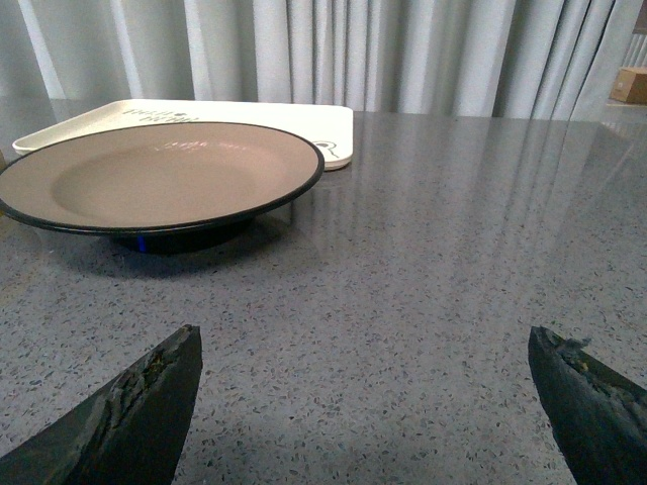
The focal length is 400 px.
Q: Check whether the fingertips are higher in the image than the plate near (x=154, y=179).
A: no
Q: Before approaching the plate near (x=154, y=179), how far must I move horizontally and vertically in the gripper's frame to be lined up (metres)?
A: 0.147 metres to the left; 0.046 metres down
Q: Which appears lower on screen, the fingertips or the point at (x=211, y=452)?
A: the point at (x=211, y=452)
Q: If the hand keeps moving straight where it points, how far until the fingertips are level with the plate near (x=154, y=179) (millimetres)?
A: 234 millimetres
